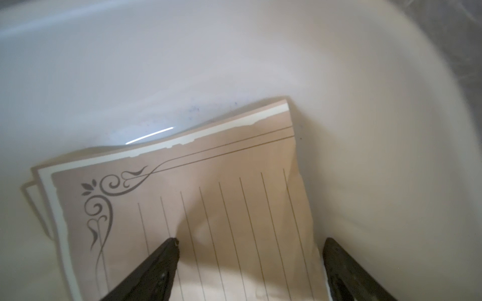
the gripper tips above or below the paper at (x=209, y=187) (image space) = below
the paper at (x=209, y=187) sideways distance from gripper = left: 2.2cm
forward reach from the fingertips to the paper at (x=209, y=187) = 1.9cm
